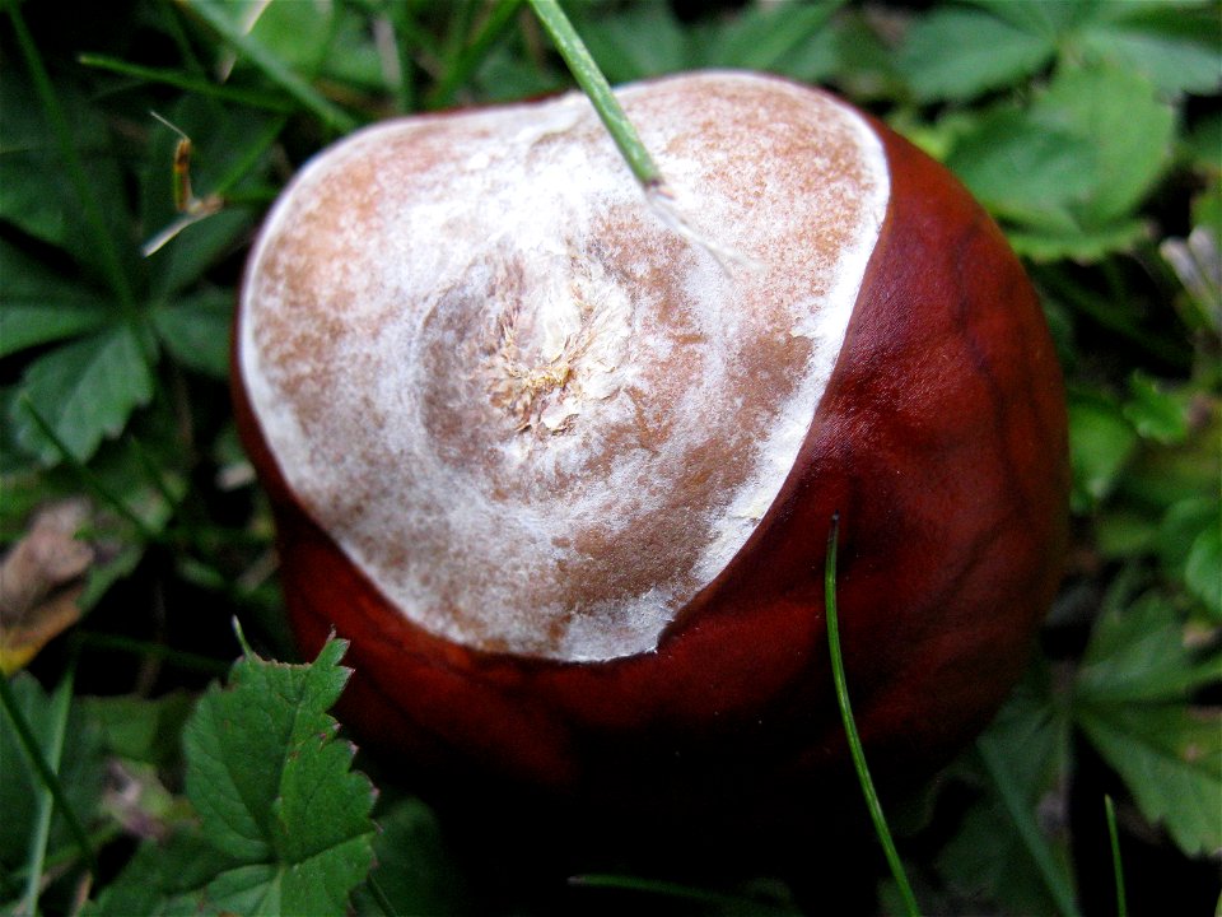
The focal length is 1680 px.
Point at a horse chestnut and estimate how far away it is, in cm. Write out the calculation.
Pixel: (654, 442)
Edge pixels: (241, 359), (1062, 525)
Span in pixels = sqrt((1062 - 241)**2 + (525 - 359)**2) = 838 px
True span ~ 3.4 cm
Depth = focal length * true span / span in pixels = 1680 * 3.4 / 838 = 6.8 cm
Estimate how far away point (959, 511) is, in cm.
6.7
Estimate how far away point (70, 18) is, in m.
0.086
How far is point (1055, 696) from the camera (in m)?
0.082
